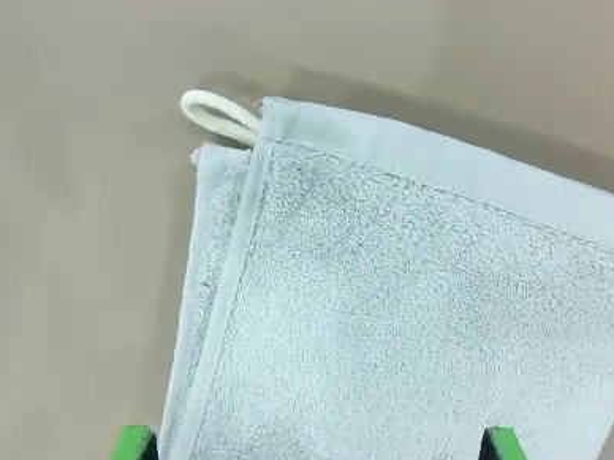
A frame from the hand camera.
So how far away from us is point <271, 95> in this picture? ~212mm
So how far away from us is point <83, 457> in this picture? ~257mm
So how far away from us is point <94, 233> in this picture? ~230mm
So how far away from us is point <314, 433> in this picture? ~217mm
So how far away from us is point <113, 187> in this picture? ~225mm
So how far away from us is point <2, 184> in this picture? ~230mm
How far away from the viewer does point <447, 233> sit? ~196mm
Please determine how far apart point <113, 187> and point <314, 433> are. ~129mm
